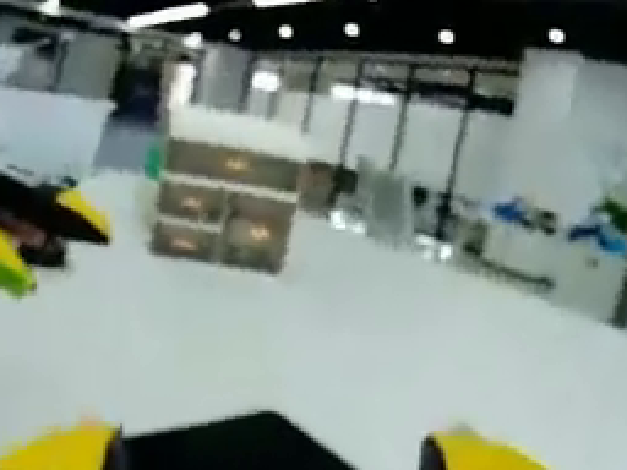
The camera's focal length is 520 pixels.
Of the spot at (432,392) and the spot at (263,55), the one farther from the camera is the spot at (263,55).
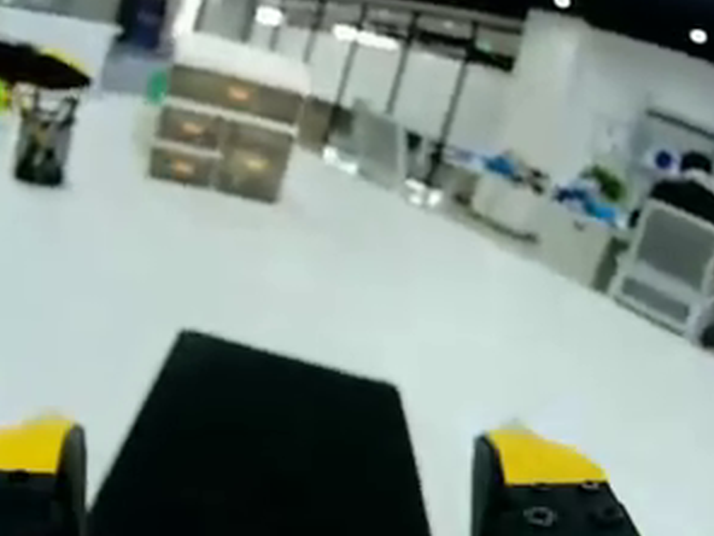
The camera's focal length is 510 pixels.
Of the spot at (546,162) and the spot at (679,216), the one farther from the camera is the spot at (546,162).
